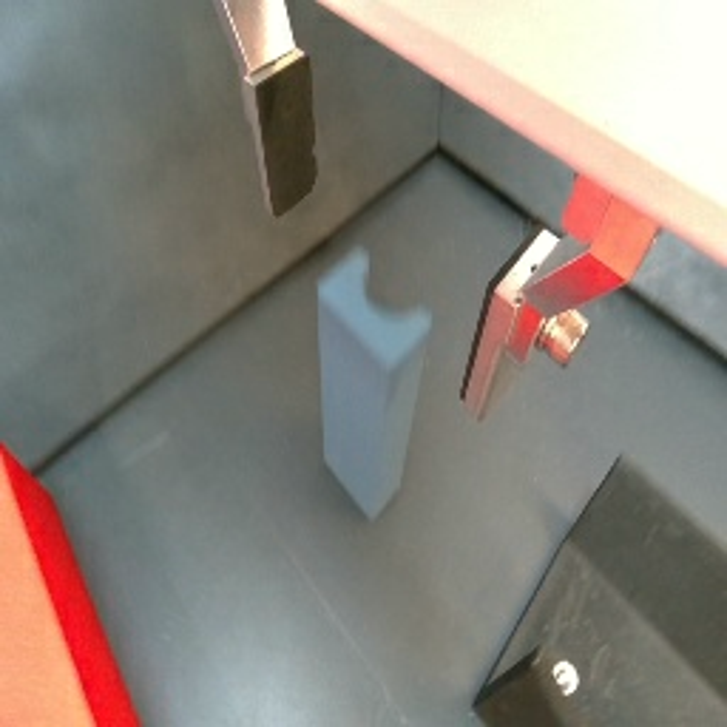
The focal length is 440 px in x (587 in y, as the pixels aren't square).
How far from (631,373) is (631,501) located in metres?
0.095

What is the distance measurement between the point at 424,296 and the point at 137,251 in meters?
0.178

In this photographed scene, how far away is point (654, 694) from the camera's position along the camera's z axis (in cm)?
18.9

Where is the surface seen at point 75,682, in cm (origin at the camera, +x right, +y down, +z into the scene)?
(-9.4, 8.1, 14.8)

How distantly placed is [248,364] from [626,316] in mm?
250

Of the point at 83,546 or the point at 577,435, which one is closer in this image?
the point at 83,546

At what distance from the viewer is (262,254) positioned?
288 millimetres

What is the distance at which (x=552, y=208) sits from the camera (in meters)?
0.322

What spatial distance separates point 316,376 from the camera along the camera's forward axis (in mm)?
268

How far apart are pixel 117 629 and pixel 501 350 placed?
195 mm

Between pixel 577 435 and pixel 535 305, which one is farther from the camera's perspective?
pixel 577 435

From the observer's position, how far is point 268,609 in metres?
0.207

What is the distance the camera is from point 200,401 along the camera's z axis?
0.258m

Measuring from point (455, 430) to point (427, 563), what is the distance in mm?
61

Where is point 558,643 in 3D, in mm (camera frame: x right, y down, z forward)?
(91, 95, 198)

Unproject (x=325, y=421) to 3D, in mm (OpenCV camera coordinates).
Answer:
(-15, 21, 216)

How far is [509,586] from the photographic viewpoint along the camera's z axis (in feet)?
0.704

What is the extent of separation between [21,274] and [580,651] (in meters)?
0.300

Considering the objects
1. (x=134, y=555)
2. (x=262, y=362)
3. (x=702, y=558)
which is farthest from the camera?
(x=262, y=362)

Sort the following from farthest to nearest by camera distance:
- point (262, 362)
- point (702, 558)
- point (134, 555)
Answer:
1. point (262, 362)
2. point (134, 555)
3. point (702, 558)

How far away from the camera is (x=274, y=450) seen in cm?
24.5

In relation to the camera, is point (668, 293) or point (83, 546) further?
point (668, 293)

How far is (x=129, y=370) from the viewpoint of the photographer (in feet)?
0.817
